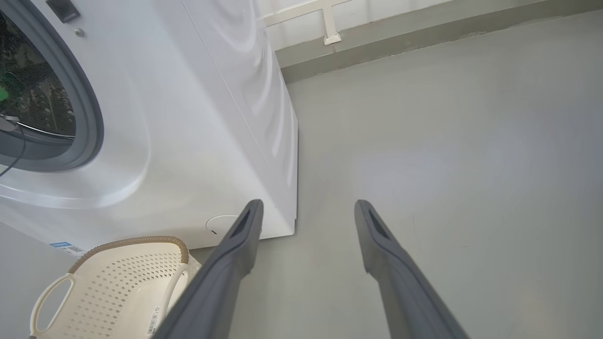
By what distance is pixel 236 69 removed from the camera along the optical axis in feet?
1.093

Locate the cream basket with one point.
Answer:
[122, 283]

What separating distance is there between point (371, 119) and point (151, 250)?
61.5cm

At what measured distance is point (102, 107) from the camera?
10.85 inches

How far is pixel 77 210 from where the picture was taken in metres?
0.411

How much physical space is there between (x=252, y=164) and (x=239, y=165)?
2.4 centimetres

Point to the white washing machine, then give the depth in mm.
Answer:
[189,117], 262 mm

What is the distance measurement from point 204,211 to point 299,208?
8.30 inches

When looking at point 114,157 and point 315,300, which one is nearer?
point 114,157

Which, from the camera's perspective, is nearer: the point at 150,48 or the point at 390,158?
the point at 150,48

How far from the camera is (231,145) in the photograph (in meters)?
0.295

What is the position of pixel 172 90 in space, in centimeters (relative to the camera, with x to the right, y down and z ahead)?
(-13.4, -8.1, 23.9)

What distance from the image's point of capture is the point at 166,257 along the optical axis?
0.451 meters

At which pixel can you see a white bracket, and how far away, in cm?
(330, 32), 89.5 cm

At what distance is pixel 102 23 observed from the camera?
19.3cm

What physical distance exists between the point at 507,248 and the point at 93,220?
28.81 inches

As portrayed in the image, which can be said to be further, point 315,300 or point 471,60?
point 471,60

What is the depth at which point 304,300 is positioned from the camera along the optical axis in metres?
0.396

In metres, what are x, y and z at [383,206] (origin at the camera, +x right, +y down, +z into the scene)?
(0.167, 0.080, 0.468)

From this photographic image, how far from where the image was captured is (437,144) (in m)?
0.528
